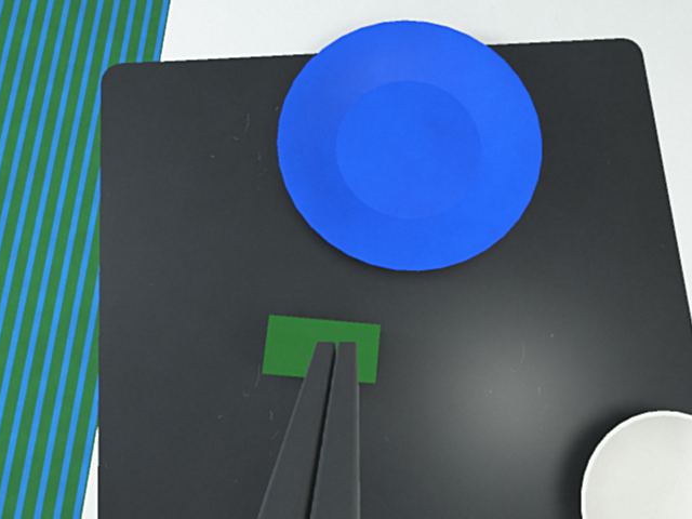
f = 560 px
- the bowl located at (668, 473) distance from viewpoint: 42.2 cm
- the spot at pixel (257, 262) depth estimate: 46.6 cm
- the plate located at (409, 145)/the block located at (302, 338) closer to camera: The block
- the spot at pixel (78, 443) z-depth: 128.9 cm
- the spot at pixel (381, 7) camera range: 50.7 cm
